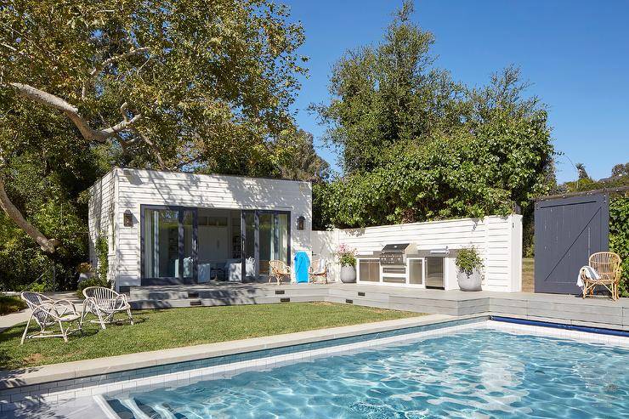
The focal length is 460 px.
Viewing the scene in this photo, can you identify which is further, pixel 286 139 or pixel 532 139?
pixel 286 139

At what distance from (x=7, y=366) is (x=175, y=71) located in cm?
895

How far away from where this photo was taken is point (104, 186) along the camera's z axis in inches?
575

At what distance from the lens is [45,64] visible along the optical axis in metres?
9.22

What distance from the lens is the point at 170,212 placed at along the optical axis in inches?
532

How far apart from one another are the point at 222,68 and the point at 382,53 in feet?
29.6

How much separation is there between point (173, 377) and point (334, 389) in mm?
1949

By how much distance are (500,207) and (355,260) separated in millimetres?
4717

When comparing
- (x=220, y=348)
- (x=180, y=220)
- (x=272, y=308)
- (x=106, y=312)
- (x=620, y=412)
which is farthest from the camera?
(x=180, y=220)

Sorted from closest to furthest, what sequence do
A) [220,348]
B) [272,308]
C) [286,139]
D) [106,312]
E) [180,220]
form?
[220,348] → [106,312] → [272,308] → [180,220] → [286,139]

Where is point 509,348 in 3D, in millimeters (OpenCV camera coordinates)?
(3193, 2268, 7512)

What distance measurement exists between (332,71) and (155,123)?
36.3ft

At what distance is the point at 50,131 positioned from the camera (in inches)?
678

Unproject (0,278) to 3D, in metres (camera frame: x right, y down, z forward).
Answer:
(-10.47, 2.30, 15.30)

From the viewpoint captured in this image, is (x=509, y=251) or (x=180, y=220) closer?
(x=509, y=251)

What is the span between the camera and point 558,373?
6.16 metres

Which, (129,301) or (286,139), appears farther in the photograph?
(286,139)

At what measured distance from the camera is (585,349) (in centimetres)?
727

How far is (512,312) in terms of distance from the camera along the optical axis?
9211mm

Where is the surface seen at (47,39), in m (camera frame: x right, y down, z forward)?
(-5.38, -3.42, 9.24)

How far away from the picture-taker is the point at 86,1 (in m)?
9.57

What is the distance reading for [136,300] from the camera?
10773 mm

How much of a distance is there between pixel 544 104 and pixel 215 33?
540 inches
